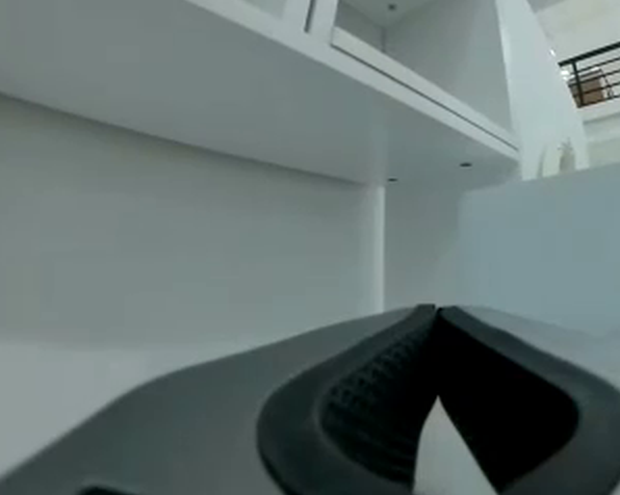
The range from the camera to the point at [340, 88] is 7 inches.
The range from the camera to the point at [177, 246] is 15 inches.
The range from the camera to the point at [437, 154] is 12 inches.
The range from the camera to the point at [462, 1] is 13 inches.
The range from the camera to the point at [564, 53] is 106 inches.
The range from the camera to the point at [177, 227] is 15 inches.
